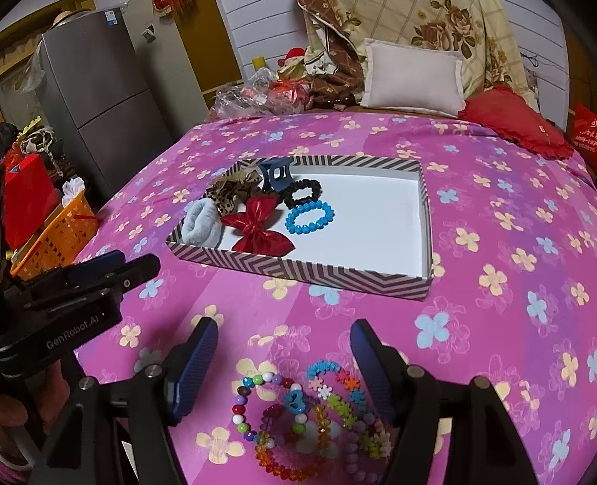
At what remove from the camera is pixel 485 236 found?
251 mm

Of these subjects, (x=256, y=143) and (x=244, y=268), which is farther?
(x=256, y=143)

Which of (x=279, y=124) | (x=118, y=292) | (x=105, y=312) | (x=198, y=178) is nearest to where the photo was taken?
(x=105, y=312)

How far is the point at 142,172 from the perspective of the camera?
2.245 ft

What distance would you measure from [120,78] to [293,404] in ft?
5.321

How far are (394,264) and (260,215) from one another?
0.179 metres

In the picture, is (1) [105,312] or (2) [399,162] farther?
(2) [399,162]

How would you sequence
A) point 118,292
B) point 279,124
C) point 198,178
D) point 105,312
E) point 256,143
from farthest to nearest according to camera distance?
point 279,124 > point 256,143 > point 198,178 > point 118,292 > point 105,312

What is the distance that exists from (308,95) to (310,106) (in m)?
0.051

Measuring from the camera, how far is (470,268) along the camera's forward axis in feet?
0.738

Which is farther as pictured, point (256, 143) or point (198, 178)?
point (256, 143)

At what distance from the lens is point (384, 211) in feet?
1.028

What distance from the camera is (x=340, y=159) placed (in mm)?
380

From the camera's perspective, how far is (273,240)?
0.291 metres

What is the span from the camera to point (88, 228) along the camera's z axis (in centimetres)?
46.3

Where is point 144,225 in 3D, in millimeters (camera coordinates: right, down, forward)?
(-317, -41, 436)

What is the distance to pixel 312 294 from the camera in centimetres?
24.8

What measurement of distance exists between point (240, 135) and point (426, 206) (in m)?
0.614

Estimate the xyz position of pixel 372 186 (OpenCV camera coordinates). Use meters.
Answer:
(0.115, -0.087, 0.359)

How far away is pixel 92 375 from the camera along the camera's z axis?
203mm

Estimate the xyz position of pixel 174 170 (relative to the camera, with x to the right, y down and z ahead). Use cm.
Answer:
(-35.4, -21.7, 62.6)

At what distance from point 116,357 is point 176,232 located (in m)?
0.198

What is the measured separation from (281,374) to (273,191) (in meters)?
0.258
